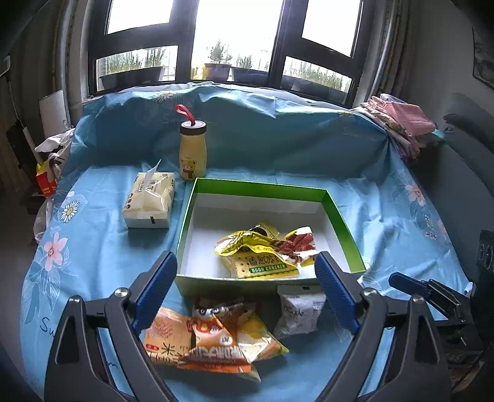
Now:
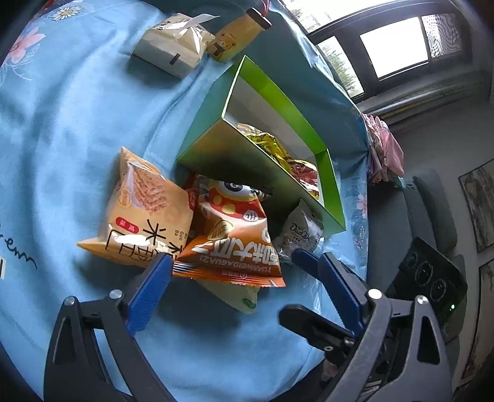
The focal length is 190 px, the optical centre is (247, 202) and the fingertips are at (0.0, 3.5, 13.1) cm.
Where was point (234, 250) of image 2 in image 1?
[202, 352]
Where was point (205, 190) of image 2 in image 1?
[193, 316]
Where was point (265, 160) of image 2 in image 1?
[219, 282]
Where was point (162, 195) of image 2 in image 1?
[170, 328]
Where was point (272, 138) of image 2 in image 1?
[251, 235]
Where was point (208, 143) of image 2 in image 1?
[184, 286]
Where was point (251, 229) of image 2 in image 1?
[211, 339]
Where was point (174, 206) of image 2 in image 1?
[178, 333]
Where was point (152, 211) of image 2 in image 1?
[166, 337]
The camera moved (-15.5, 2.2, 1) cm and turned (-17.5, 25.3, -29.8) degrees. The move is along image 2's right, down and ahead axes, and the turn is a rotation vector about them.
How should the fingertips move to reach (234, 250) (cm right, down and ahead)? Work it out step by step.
In image 1: (202, 352)
Lens distortion: too large to triangulate
Estimated depth ≈ 11.7 cm
Right of the camera = (x - centre x) · depth / focal length = (234 - 247) · 11.7 / 190 = -0.8 cm
Down from the camera = (y - centre y) · depth / focal length = (250 - 202) · 11.7 / 190 = 3.0 cm
From the fingertips = (right, down, depth) - fingertips = (-0.8, 3.0, 11.7) - (0.0, 3.5, 13.1) = (-0.8, -0.5, -1.4) cm
Between the fingers? yes
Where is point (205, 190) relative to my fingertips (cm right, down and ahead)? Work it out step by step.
In image 1: (193, 316)
Lens distortion: too large to triangulate
Estimated depth ≈ 15.1 cm
Right of the camera = (x - centre x) · depth / focal length = (205 - 247) · 15.1 / 190 = -3.3 cm
Down from the camera = (y - centre y) · depth / focal length = (190 - 202) · 15.1 / 190 = -1.0 cm
From the fingertips = (right, down, depth) - fingertips = (-3.3, -1.0, 15.1) - (0.0, 3.5, 13.1) = (-3.3, -4.5, 2.0) cm
Between the fingers? no
